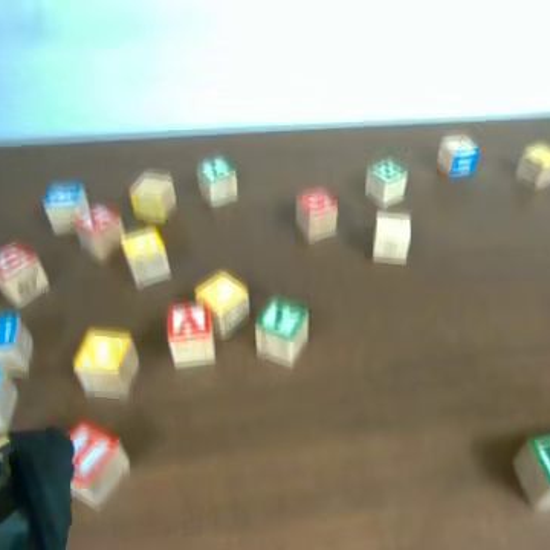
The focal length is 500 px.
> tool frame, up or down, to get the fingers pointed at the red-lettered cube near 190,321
To aim directly at the red-lettered cube near 190,321, the end effector must shift, in its own frame, down.
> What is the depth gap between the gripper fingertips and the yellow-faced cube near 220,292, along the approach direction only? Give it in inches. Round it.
10 in in the pointing direction.
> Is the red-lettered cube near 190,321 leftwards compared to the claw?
yep
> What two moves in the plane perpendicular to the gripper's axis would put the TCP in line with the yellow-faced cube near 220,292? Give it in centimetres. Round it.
The gripper should go 7 cm to the left and 11 cm down.
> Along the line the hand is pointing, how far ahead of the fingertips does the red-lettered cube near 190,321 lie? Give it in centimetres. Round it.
Still 23 cm.
